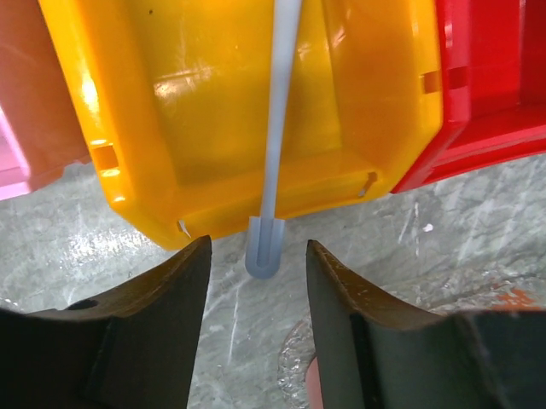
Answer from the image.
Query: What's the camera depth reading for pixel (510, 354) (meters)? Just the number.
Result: 0.031
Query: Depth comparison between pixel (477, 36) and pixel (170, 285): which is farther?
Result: pixel (477, 36)
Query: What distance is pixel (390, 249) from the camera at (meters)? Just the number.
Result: 0.226
